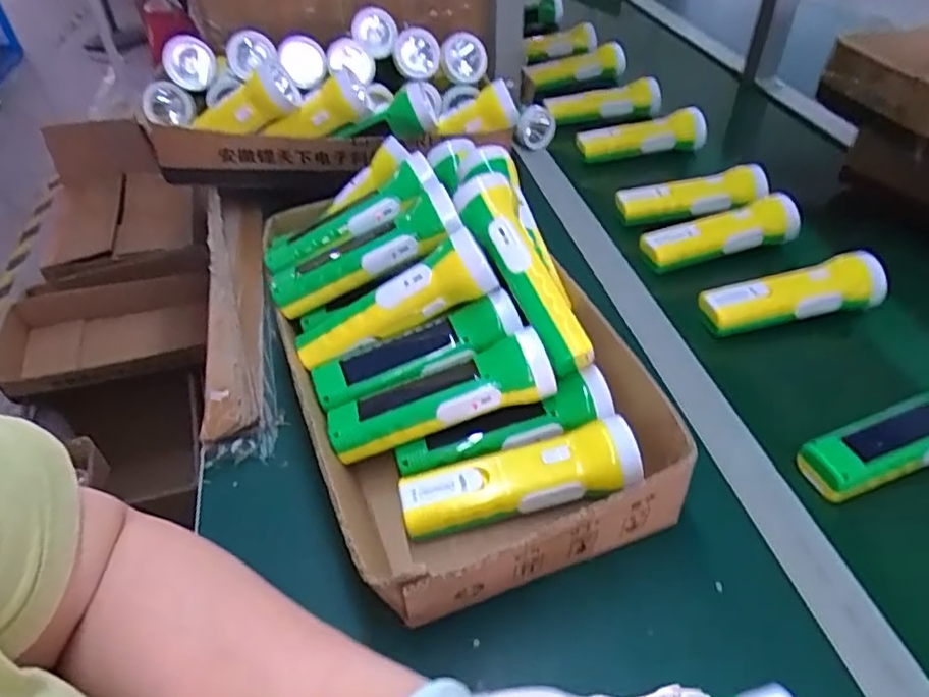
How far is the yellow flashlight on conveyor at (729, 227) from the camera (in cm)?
68.4
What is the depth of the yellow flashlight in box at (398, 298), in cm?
50.1
